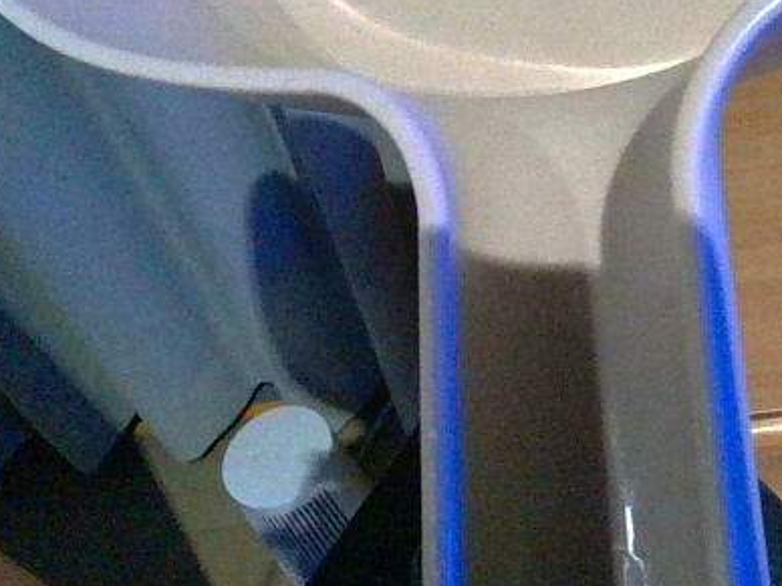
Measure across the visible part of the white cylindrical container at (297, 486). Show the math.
Physical span ≈ 10.6 cm
Opposite edges: (251, 520), (346, 453)
Apparent span = √((346 − 251)² + (520 − 453)²) = 116 px
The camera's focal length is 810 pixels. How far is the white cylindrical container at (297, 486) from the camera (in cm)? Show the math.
Depth = focal length × physical span ÷ apparent span = 810 × 10.6 ÷ 116 = 74.0 cm
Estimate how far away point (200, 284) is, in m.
0.846
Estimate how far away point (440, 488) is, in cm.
7.1
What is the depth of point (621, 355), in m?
0.084
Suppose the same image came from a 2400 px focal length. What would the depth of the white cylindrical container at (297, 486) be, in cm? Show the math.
Depth = focal length × physical span ÷ apparent span = 2400 × 10.6 ÷ 116 = 219.3 cm
